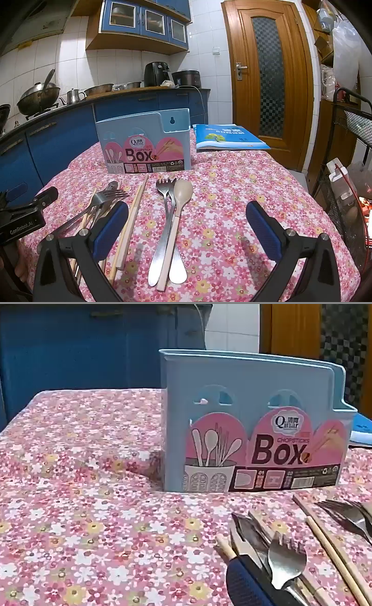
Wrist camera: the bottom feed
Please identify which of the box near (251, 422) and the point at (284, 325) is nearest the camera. The box near (251, 422).
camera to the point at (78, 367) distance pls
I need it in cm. 74.1 centimeters.
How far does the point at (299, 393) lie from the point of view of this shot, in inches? 9.6 inches.
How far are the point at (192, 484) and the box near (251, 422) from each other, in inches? 2.8 inches.
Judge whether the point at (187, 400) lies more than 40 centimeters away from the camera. No.
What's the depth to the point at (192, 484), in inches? 10.4 inches.
